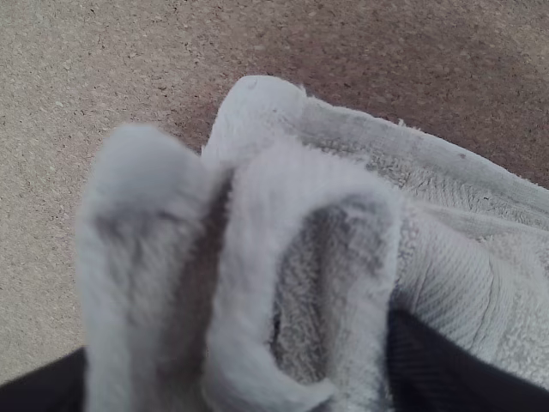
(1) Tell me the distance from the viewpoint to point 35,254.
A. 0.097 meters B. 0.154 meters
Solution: B
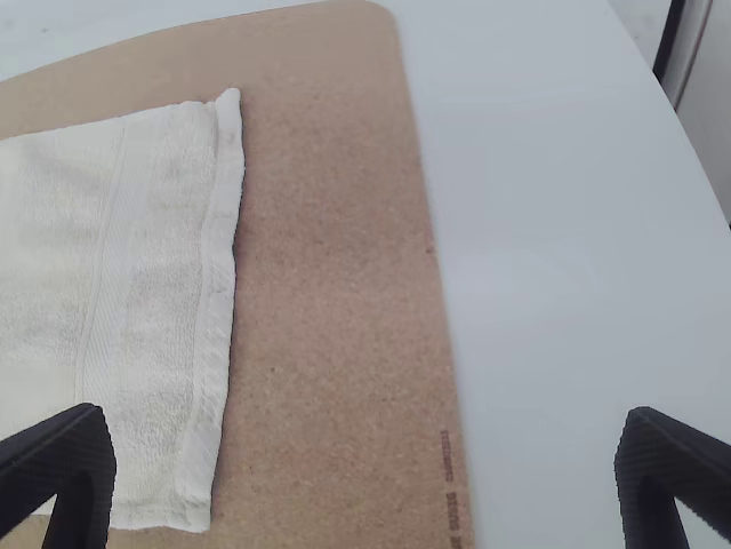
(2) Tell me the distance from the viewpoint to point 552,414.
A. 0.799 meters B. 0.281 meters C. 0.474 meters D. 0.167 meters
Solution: B
